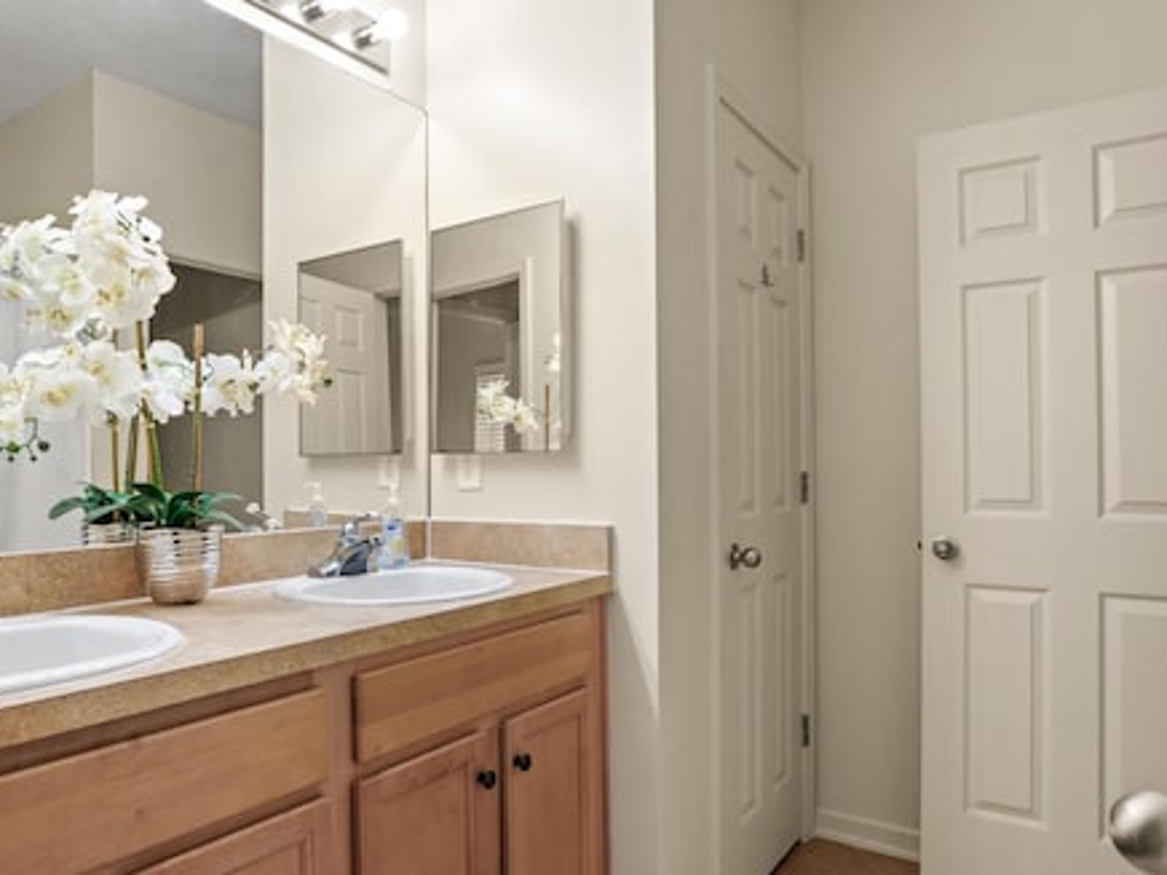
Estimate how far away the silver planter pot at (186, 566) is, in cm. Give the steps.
Edge pixels: (141, 561), (221, 561)
Actual span: about 13.9 cm
Apparent span = 221 - 141 = 80 px
Focal length: about 840 px
Depth = focal length * actual span / apparent span = 840 * 13.9 / 80 = 145.9 cm
